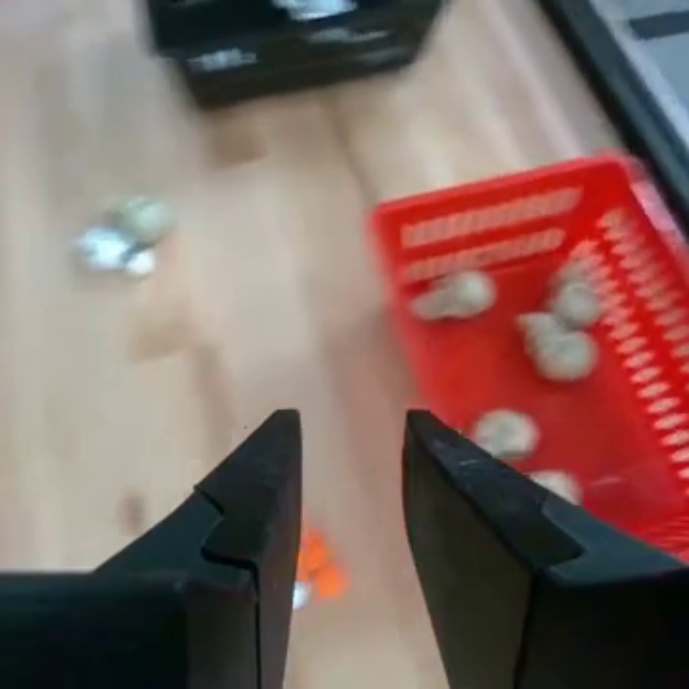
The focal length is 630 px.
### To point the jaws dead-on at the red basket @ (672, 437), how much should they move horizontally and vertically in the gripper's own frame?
Right 13.9 centimetres; down 6.9 centimetres.

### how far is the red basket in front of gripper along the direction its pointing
12.6 centimetres.

